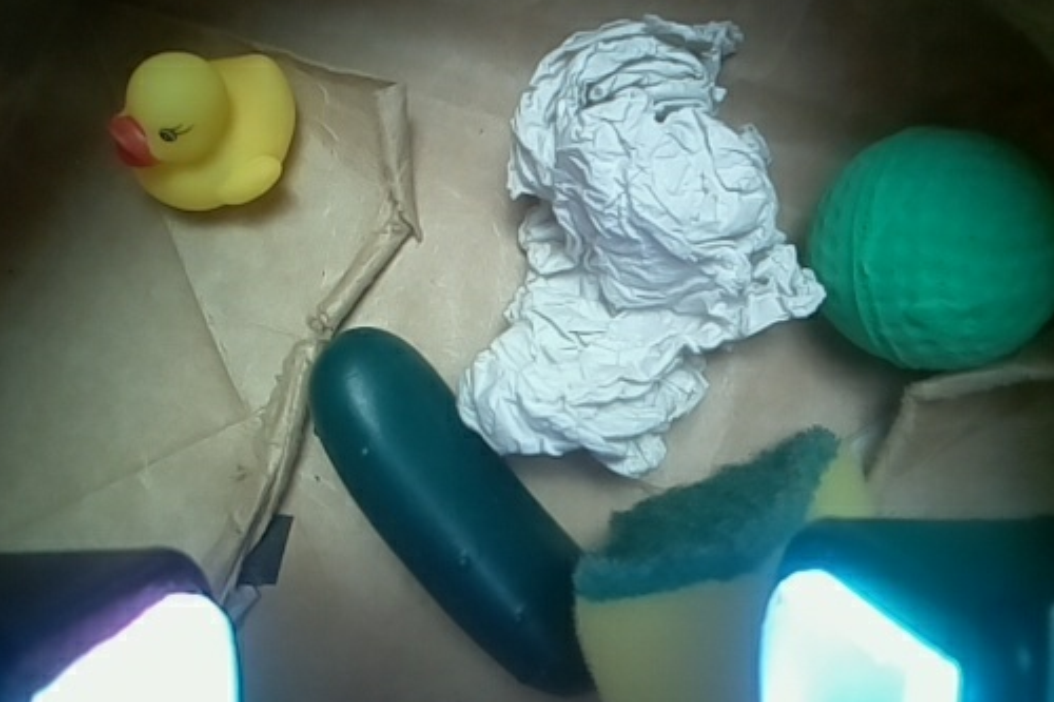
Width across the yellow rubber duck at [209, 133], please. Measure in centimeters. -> Approximately 3.3 cm
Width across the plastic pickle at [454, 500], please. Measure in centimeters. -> Approximately 2.4 cm
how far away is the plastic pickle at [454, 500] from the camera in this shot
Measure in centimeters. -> Approximately 11.6 cm
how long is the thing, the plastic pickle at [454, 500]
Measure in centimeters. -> Approximately 7.0 cm
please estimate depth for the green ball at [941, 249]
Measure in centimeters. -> Approximately 10.1 cm
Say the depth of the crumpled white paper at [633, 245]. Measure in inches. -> Approximately 4.2 in
